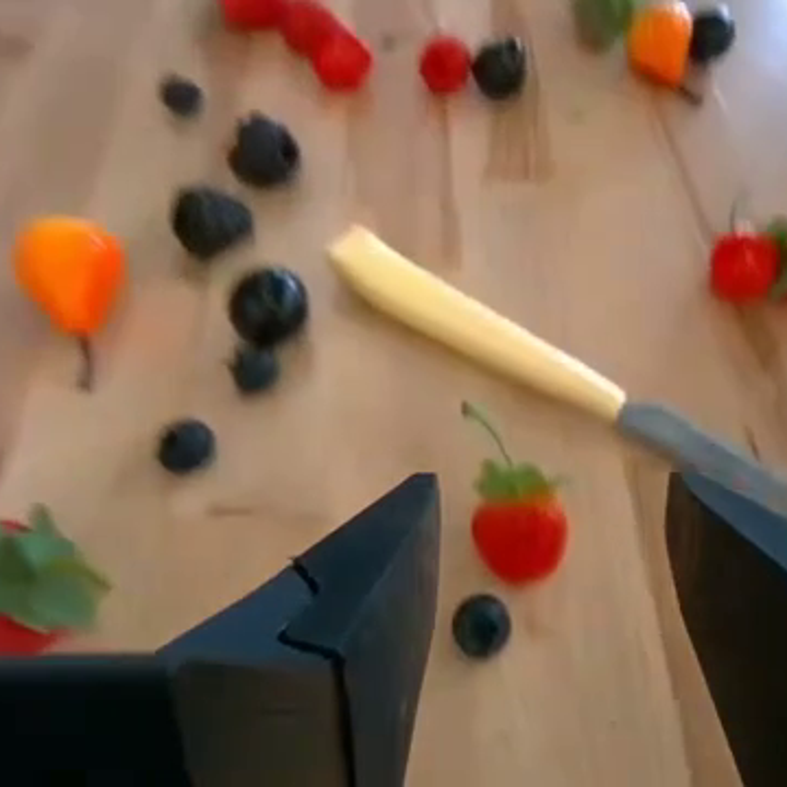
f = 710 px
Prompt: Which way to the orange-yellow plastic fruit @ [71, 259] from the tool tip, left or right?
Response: left

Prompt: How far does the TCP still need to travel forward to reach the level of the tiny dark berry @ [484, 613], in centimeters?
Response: 5.1 centimeters

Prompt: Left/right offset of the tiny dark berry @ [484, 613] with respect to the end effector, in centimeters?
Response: left by 1.4 centimeters

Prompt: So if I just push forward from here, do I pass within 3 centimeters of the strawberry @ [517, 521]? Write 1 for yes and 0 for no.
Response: 0

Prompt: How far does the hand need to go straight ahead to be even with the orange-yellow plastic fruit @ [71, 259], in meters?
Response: 0.110 meters

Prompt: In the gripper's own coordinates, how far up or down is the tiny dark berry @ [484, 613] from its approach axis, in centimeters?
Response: down by 5.9 centimeters

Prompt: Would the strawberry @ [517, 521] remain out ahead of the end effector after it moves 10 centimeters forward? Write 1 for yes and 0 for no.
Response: 0

